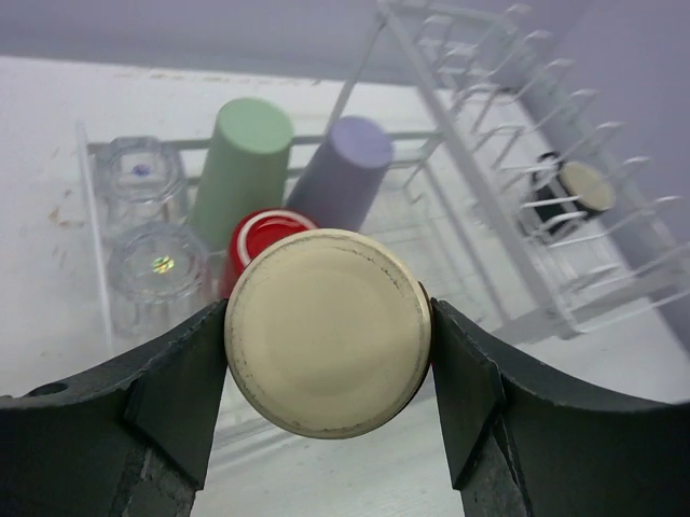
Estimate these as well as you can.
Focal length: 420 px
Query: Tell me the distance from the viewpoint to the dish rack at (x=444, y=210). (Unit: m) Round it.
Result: Approx. 0.57 metres.
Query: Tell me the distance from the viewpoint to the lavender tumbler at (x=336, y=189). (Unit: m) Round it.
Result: Approx. 0.37 metres.
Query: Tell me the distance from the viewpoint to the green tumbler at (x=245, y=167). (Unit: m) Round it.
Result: Approx. 0.33 metres.
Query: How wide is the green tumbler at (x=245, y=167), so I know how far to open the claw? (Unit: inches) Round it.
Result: Approx. 3 inches.
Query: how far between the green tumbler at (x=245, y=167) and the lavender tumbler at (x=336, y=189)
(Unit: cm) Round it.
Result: Approx. 8 centimetres.
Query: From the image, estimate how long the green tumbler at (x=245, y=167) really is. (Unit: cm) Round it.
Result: Approx. 14 centimetres.
